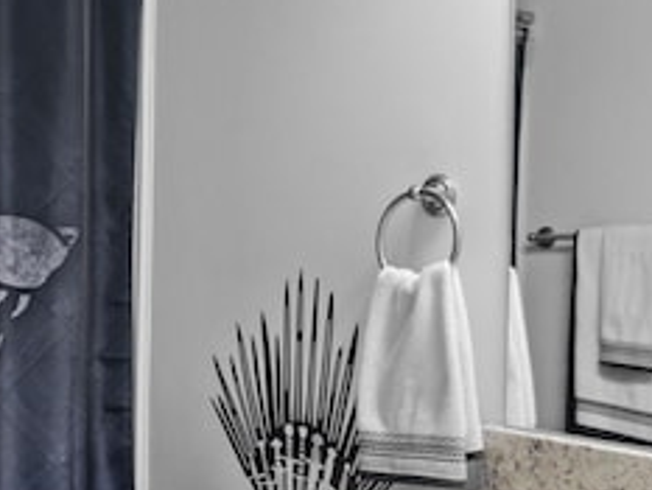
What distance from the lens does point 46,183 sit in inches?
72.2

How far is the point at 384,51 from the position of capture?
1584 mm

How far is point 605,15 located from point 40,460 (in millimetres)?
1296

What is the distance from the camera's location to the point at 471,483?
1.44 m

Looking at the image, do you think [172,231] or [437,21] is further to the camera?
[172,231]

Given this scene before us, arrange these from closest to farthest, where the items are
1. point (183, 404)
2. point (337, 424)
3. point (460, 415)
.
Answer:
point (460, 415)
point (337, 424)
point (183, 404)

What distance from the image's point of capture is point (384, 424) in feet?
4.67

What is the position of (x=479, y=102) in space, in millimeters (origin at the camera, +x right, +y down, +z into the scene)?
(224, -216, 1468)

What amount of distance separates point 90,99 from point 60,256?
35 cm

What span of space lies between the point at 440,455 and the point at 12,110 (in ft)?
3.52

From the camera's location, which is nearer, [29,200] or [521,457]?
[521,457]

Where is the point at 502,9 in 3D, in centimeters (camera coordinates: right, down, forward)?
(25, -35, 144)

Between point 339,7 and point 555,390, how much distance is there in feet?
2.44

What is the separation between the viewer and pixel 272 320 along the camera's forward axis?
176 cm

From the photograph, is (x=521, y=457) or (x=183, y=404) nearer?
(x=521, y=457)

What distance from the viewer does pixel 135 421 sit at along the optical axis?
200 cm

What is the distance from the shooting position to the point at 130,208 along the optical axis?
1987mm

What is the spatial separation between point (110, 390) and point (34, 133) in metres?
0.58

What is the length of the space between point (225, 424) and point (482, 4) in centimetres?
92

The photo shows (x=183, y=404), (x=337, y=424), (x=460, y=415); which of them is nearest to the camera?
(x=460, y=415)

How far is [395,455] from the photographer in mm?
1395

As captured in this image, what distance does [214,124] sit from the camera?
189 cm

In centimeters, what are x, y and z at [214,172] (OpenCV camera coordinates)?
(-24, -15, 189)
